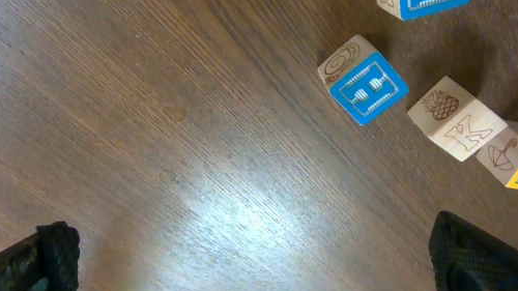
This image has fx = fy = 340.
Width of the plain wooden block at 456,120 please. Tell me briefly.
Width-wise, the plain wooden block at 456,120 comes in at 4.0 centimeters.
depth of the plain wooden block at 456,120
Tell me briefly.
Along the camera's viewing axis, the plain wooden block at 456,120 is 17.5 centimeters out.
